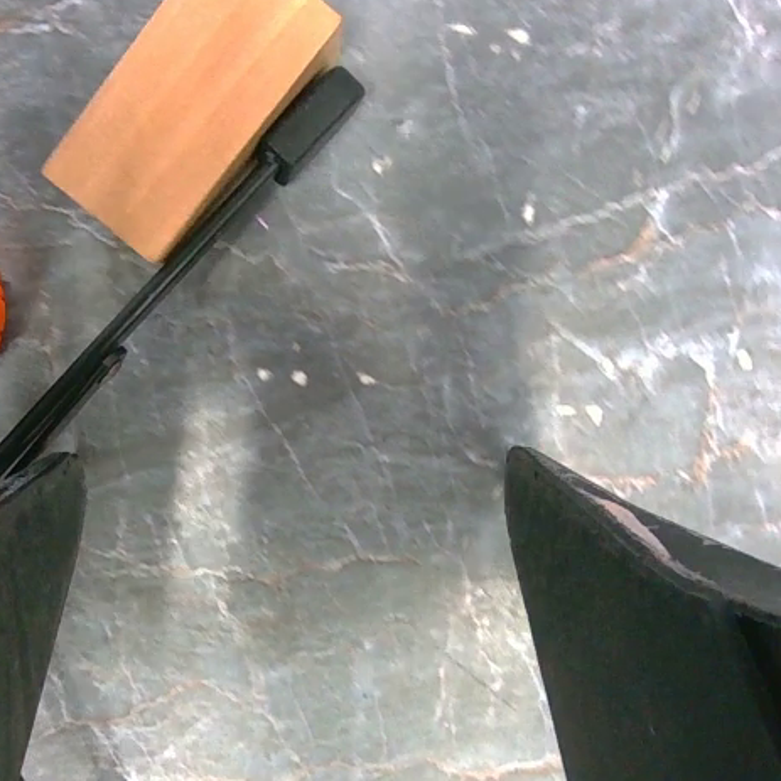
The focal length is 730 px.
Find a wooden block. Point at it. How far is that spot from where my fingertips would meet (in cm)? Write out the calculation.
Where the fingertips would meet: pixel (290, 470), depth ≈ 14.9 cm
Wooden block: pixel (236, 43), depth ≈ 12.0 cm
Ahead = object depth - fingertip depth = 12.0 - 14.9 = -2.9 cm
Right of the fingertips ≈ -0.8 cm
Down from the fingertips ≈ -7.4 cm
Straight-line distance = √(ahead² + right² + down²) = √((-2.9)² + (-0.8)² + (-7.4)²) = 8.0 cm
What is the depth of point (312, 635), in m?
0.16
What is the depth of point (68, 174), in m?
0.13
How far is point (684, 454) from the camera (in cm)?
15.0
